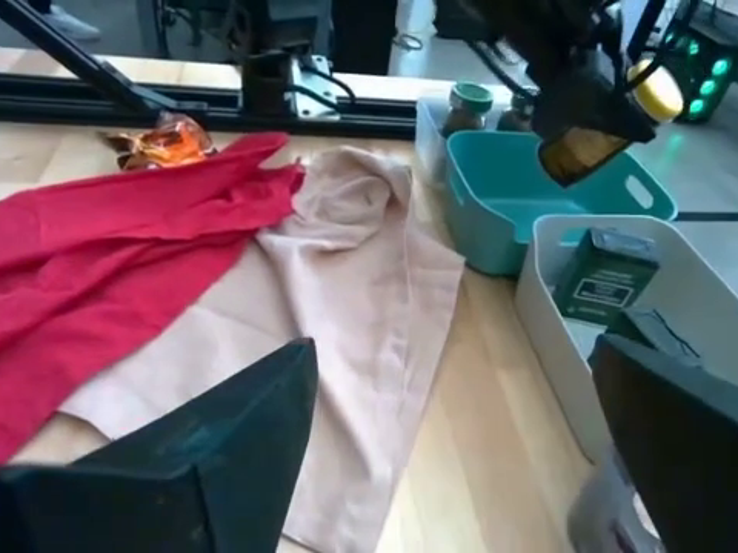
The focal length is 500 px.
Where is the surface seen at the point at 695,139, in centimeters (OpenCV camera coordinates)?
(199.8, -84.3, 289.7)

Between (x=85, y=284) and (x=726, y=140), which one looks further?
(x=726, y=140)

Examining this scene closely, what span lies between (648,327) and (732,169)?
10.005ft

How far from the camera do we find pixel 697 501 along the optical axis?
0.07 metres

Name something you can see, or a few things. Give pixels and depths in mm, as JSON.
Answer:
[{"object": "teal plastic bin", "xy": [532, 194], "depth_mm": 550}]

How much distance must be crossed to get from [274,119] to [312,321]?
12.33 inches

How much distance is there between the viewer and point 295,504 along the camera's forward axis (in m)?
0.30

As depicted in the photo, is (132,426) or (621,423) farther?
(132,426)

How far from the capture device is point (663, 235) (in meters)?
0.42

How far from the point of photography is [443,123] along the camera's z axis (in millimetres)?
546

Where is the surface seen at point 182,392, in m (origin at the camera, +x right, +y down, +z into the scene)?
(-0.123, 0.077, 0.344)

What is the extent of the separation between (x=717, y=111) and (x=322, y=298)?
12.976ft

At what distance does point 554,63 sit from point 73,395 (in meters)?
0.39

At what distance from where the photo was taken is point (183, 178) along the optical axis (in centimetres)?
47.5

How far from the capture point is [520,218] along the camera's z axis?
0.53 meters

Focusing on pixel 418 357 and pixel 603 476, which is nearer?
pixel 603 476

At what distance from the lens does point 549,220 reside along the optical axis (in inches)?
15.69

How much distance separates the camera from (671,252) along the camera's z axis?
0.41 meters
